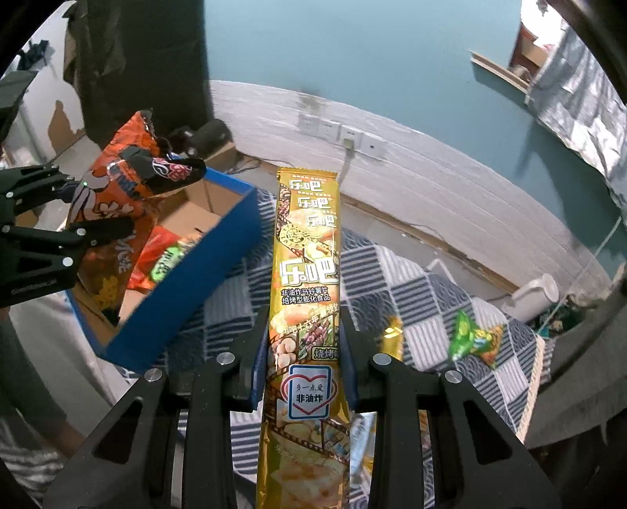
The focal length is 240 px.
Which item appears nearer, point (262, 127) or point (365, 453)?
point (365, 453)

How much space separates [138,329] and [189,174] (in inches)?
7.71

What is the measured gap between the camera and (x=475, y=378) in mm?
290

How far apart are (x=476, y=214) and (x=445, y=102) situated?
0.403 metres

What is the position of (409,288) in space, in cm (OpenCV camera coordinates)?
(17.3, 5.7, 36.7)

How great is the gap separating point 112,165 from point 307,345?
159 mm

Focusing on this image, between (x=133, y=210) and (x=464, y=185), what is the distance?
0.850 metres

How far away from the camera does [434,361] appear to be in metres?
0.314

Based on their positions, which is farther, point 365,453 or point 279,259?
point 365,453

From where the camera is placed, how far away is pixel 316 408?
83 millimetres

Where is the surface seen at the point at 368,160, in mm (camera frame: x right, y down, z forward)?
(232, -334, 799)

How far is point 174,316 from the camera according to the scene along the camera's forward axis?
27.8 centimetres

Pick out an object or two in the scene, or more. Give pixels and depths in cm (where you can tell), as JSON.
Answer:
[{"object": "teal wall", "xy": [352, 58], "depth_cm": 54.6}, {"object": "white-painted brick band", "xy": [450, 183]}, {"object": "white jug", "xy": [535, 295]}, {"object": "navy-and-white checked cloth", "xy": [396, 282], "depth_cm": 37.2}]

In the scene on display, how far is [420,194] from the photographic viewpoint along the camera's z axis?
2.550 feet

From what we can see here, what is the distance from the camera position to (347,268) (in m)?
0.381

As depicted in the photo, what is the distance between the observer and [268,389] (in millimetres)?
87

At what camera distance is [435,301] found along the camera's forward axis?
354 mm

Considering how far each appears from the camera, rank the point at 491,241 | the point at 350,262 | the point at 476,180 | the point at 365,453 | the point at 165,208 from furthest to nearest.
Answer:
the point at 491,241, the point at 476,180, the point at 165,208, the point at 350,262, the point at 365,453
